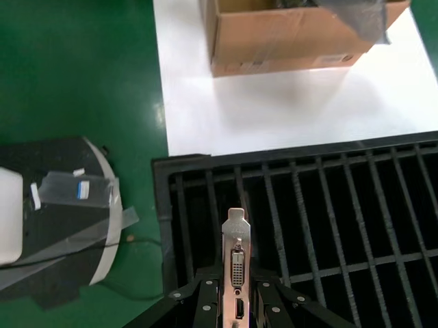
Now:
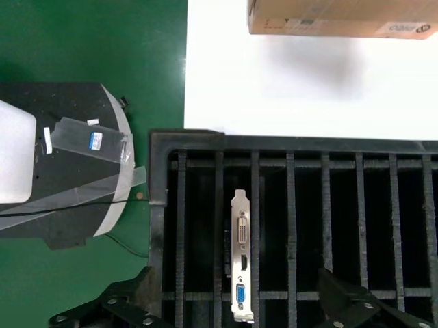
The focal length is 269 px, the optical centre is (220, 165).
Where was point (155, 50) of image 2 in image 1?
[128, 99]
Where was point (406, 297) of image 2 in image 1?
[376, 265]
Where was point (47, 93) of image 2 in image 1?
[31, 151]
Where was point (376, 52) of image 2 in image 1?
[319, 79]
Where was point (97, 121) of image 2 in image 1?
[83, 171]
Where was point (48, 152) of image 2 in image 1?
[36, 208]
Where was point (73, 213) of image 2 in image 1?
[67, 264]
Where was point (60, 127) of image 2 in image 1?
[47, 181]
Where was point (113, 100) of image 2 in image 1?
[95, 150]
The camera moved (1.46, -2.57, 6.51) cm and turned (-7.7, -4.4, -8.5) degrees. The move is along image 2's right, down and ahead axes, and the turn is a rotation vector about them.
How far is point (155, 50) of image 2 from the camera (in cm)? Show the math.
In image 1: (128, 99)
Lens distortion: small
Without the rotation = (128, 99) rotated by (7.7, 4.4, 8.5) degrees = (160, 49)
Disparity in x = 160 - 155 = 5 px, too small to triangulate
Depth ≈ 123.7 cm
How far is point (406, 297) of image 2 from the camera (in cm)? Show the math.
In image 1: (376, 265)
Lens distortion: small
Without the rotation = (376, 265) rotated by (7.7, 4.4, 8.5) degrees = (383, 252)
Disparity in y = 252 - 297 = -45 px
Pixels from centre = 252 - 165 = 87 px
Depth = (focal length * move down - pixels from centre * move ahead) / disparity = (269 * (-2.57) - 87 * 6.51) / (-45) = (-691.33 - 566.37) / (-45) = -1257.7 / (-45) = 27.9 cm
